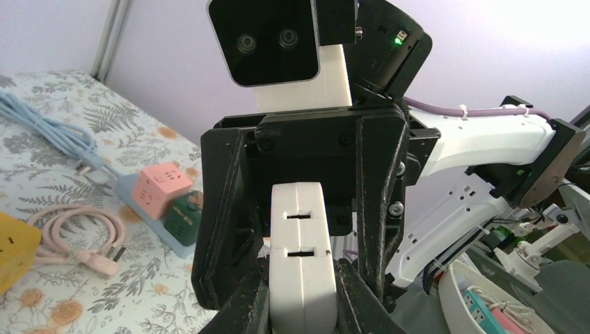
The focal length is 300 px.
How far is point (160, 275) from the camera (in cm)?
42.7
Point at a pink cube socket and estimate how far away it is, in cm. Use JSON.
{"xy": [163, 184], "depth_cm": 44.8}
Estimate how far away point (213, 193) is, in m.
0.116
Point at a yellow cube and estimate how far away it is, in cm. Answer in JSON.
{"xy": [19, 234], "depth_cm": 28.6}
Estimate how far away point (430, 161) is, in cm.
27.8
